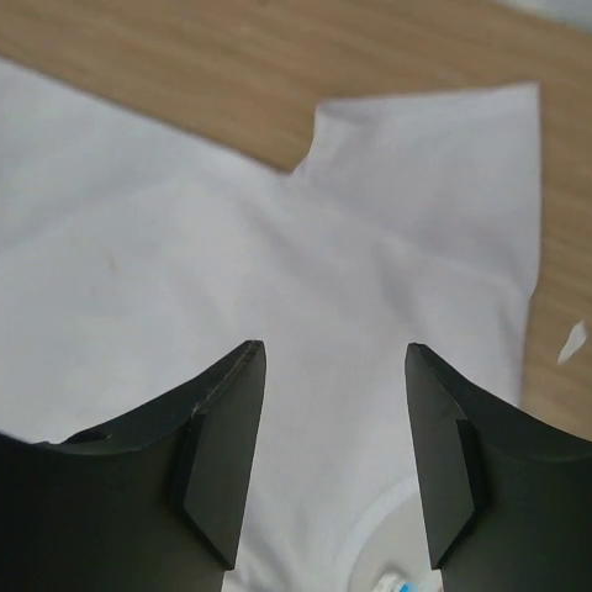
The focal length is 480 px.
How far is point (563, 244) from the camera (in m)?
0.31
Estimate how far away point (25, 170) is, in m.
0.39
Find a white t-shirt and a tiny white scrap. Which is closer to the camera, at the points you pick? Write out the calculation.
White t-shirt: at (121, 247), depth ≈ 37.1 cm
Tiny white scrap: at (579, 333), depth ≈ 30.9 cm
Comparison: 30.9 < 37.1
Closer to the camera: tiny white scrap
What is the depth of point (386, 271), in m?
0.33
